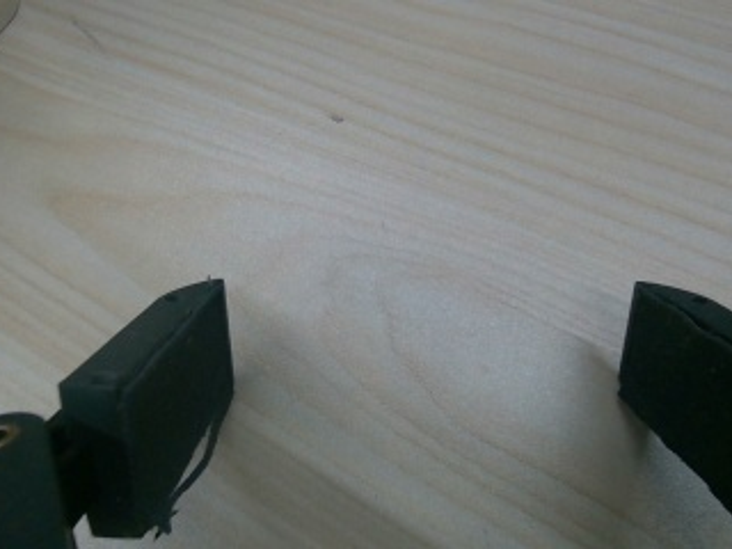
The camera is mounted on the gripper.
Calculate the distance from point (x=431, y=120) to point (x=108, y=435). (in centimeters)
11.4
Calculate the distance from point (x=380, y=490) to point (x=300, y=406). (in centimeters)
2.4
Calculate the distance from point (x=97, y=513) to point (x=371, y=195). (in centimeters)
9.1
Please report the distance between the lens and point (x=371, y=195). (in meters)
0.129
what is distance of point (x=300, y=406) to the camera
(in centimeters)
10.5
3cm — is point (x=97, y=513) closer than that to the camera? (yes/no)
no
